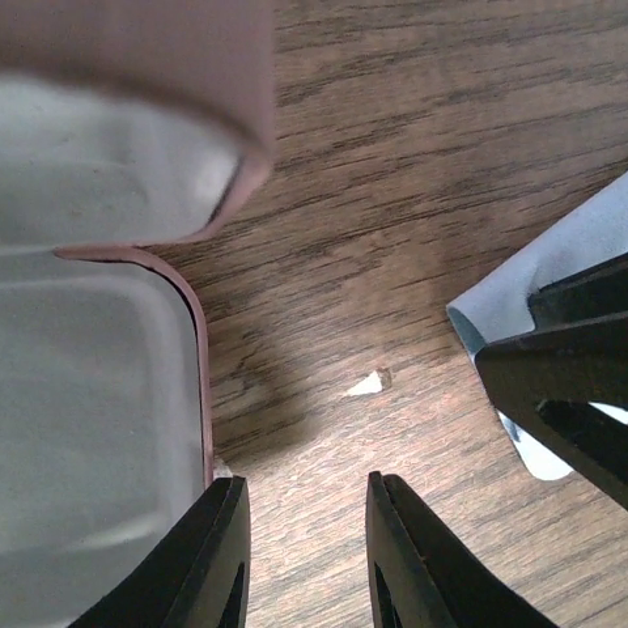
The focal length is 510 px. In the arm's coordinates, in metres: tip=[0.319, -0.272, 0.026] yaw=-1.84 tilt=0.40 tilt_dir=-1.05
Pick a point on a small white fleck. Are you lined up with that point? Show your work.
Small white fleck: pixel (366, 383)
Where the gripper would land: (285, 464)
Gap right in the image ~ 0.019 m
Gap up in the image ~ 0.017 m
Image right, in the arm's axes = (cos(yaw), sin(yaw)) = (cos(-1.84), sin(-1.84)) = (-0.266, -0.964)
Image up, in the arm's axes = (-sin(yaw), cos(yaw)) = (0.964, -0.266)
Move = gap right * image right + gap up * image up = 0.019 * (-0.266, -0.964) + 0.017 * (0.964, -0.266) = (0.011, -0.023) m
Goal = tip + move = (0.319, -0.272) + (0.011, -0.023) = (0.330, -0.295) m
Distance to move = sqrt(0.011**2 + (-0.023)**2) = 0.025 m
Lined up (within 0.02 m)? 0.025 >= 0.02, so no
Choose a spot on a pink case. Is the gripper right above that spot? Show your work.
Pink case: pixel (26, 393)
Where the gripper would land: (285, 464)
Gap right in the image ~ -0.050 m
Gap up in the image ~ 0.020 m
Image right, in the arm's axes = (cos(yaw), sin(yaw)) = (cos(-1.84), sin(-1.84)) = (-0.266, -0.964)
Image up, in the arm's axes = (-sin(yaw), cos(yaw)) = (0.964, -0.266)
Move = gap right * image right + gap up * image up = -0.050 * (-0.266, -0.964) + 0.020 * (0.964, -0.266) = (0.033, 0.043) m
Goal = tip + move = (0.319, -0.272) + (0.033, 0.043) = (0.352, -0.229) m
Distance to move = sqrt(0.033**2 + 0.043**2) = 0.054 m
Lined up (within 0.02 m)? 0.054 >= 0.02, so no
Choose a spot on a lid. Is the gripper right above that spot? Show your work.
Lid: pixel (77, 52)
Where the gripper would land: (285, 464)
Gap right in the image ~ -0.038 m
Gap up in the image ~ 0.085 m
Image right, in the arm's axes = (cos(yaw), sin(yaw)) = (cos(-1.84), sin(-1.84)) = (-0.266, -0.964)
Image up, in the arm's axes = (-sin(yaw), cos(yaw)) = (0.964, -0.266)
Move = gap right * image right + gap up * image up = -0.038 * (-0.266, -0.964) + 0.085 * (0.964, -0.266) = (0.092, 0.014) m
Goal = tip + move = (0.319, -0.272) + (0.092, 0.014) = (0.411, -0.258) m
Distance to move = sqrt(0.092**2 + 0.014**2) = 0.093 m
Lined up (within 0.02 m)? 0.093 >= 0.02, so no
